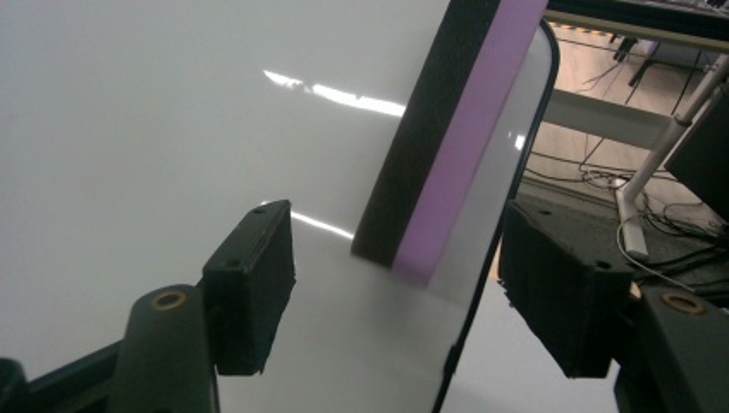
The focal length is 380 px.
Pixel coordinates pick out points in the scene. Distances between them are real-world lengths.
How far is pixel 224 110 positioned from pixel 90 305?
133 mm

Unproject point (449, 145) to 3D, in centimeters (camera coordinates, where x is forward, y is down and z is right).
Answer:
(14.3, -2.3, 3.3)

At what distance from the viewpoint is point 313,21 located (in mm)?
180

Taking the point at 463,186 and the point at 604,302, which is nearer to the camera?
the point at 604,302

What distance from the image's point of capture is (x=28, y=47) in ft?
0.726

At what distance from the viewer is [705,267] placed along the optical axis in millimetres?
1435

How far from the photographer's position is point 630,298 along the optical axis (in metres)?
0.068

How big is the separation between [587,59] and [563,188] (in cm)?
111.8

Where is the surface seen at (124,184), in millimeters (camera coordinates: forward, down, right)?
(204, -12, -132)

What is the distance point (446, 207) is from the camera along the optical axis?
0.473ft

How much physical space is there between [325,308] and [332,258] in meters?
0.024

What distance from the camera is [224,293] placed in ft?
0.233

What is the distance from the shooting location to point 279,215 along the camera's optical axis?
9.2cm

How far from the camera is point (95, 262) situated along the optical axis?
207 mm

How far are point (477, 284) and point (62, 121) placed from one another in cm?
24.5

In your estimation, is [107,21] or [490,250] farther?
[107,21]

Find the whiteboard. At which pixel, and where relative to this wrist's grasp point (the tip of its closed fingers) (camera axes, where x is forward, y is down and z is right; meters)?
(172, 129), offset (0.086, -0.047, -0.110)

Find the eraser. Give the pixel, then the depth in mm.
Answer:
[447,136], 143 mm

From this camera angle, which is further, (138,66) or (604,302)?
(138,66)
